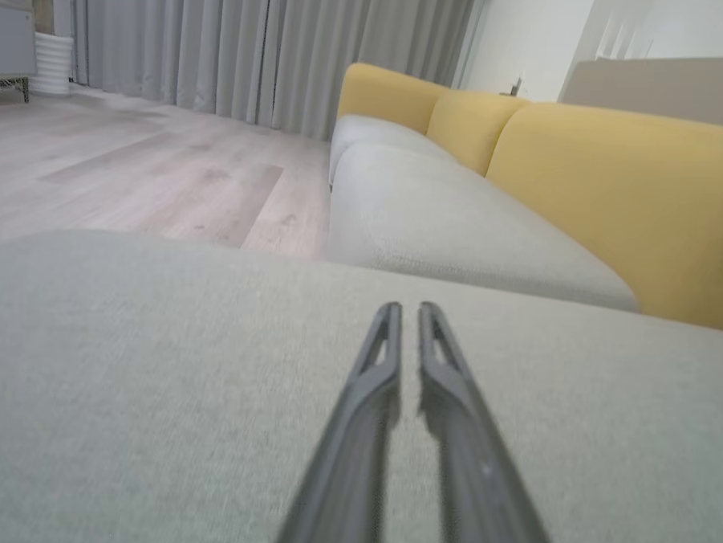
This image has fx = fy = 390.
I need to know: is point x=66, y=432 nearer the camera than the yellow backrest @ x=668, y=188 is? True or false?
True
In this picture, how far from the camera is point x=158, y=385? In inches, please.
8.9 in
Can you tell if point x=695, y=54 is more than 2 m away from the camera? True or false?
False
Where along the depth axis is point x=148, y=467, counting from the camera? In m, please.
0.182 m
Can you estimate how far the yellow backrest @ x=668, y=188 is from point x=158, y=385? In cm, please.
90.8 cm
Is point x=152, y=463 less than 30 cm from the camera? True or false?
True
